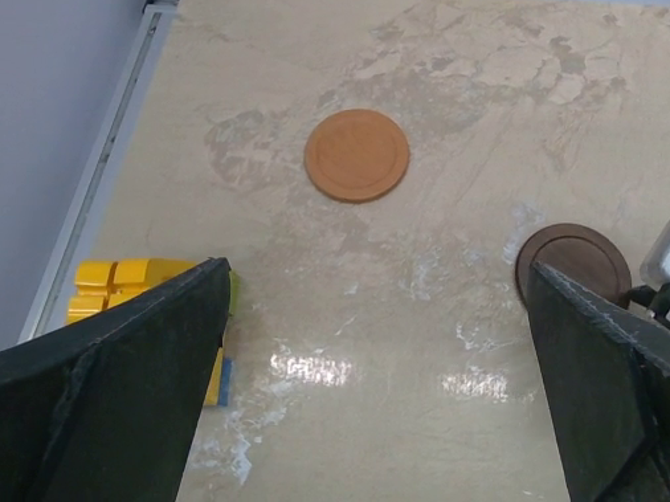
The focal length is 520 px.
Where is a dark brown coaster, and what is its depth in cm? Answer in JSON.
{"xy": [575, 249], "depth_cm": 41.2}
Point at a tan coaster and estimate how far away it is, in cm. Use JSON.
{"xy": [358, 150], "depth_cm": 44.7}
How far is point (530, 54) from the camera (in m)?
0.502
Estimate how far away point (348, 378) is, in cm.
37.2
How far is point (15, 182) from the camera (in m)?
0.405
